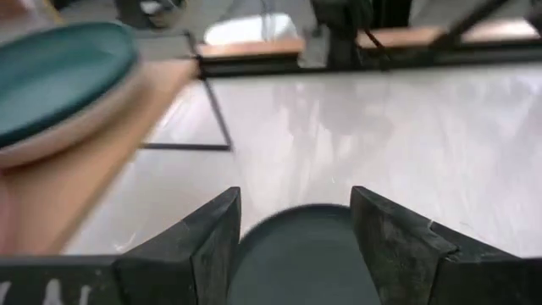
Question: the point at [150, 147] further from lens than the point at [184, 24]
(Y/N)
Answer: N

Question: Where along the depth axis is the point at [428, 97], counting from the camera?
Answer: 41 cm

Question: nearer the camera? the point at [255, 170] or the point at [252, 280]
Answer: the point at [252, 280]

